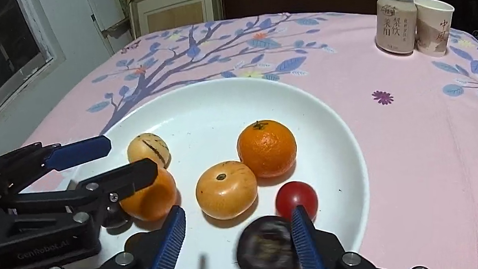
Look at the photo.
Is the paper cup lost if only the left half of the frame is kept?
Answer: yes
In a horizontally flipped, selfie-style version of this photo, is the paper cup on the left or right?
Answer: left
Suppose the image is a map with north at the bottom. Is the purple tree north of the pale orange persimmon-like fruit at <226, 189>?
Answer: no
